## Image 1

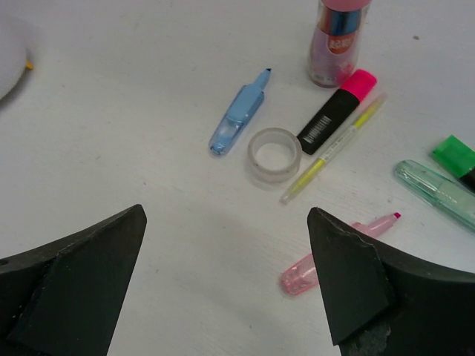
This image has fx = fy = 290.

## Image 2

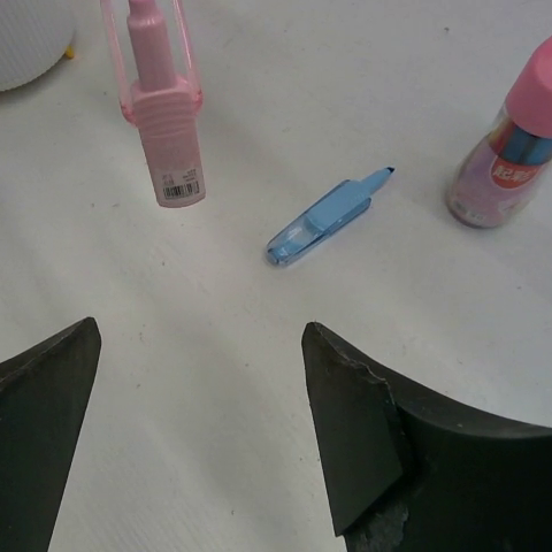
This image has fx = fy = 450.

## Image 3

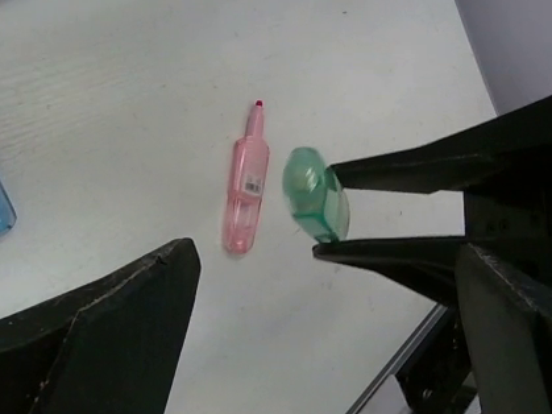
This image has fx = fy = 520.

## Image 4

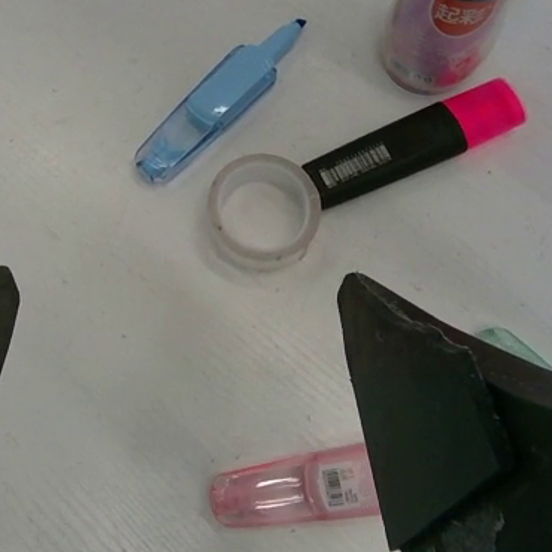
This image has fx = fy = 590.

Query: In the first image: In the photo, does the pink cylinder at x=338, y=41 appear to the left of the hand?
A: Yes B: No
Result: B: No
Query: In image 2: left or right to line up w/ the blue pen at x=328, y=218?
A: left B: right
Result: B: right
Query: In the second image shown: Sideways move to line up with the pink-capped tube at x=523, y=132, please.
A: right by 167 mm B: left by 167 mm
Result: A: right by 167 mm
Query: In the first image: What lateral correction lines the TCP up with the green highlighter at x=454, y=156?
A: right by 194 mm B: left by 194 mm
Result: A: right by 194 mm
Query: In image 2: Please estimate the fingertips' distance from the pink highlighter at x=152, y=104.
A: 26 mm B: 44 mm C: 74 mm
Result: C: 74 mm
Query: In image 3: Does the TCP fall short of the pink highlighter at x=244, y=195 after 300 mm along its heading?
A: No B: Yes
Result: A: No
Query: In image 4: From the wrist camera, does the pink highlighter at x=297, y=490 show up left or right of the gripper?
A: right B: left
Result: A: right
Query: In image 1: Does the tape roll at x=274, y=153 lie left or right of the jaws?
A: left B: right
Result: B: right
